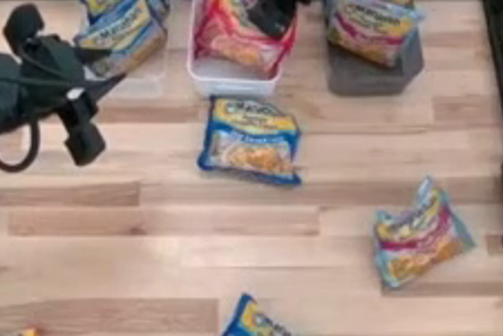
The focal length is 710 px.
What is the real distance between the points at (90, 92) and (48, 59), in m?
0.082
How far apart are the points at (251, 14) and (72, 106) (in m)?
0.298
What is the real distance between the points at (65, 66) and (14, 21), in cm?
10.5
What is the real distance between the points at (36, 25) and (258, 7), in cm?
31.1
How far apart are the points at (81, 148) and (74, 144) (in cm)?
1.3
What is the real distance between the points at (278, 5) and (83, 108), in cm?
32.7
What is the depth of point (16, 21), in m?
0.773
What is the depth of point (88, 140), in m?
0.756
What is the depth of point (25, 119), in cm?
74.8
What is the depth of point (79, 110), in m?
0.772
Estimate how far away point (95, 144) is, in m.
0.756
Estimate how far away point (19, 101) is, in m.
0.735
